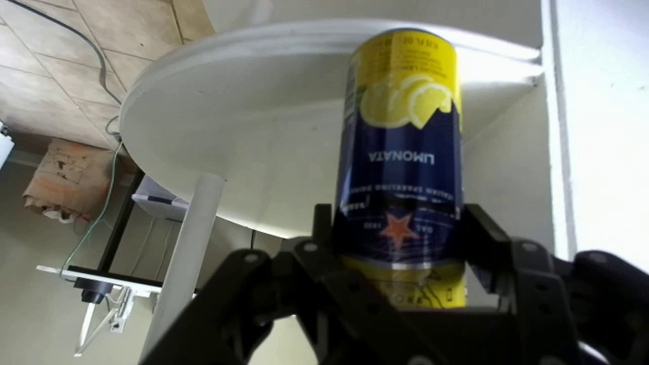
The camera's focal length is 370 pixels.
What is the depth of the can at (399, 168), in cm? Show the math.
Real span ~ 5.1 cm
Edge pixels: (338, 170), (461, 167)
Apparent span = sqrt((461 - 338)**2 + (170 - 167)**2) = 123 px
Depth = focal length * real span / apparent span = 370 * 5.1 / 123 = 15.3 cm
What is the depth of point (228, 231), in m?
2.608
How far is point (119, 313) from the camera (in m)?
2.103
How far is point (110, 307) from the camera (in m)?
2.169
